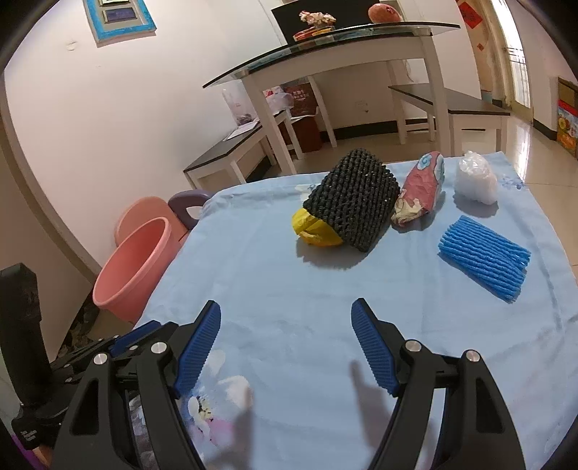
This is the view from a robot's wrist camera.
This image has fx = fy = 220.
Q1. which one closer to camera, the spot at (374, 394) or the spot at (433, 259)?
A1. the spot at (374, 394)

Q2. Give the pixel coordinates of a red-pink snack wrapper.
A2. (419, 192)

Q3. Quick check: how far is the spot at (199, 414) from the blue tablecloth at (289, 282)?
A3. 15.4cm

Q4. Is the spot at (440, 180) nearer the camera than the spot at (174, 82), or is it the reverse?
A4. the spot at (440, 180)

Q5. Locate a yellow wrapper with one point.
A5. (314, 226)

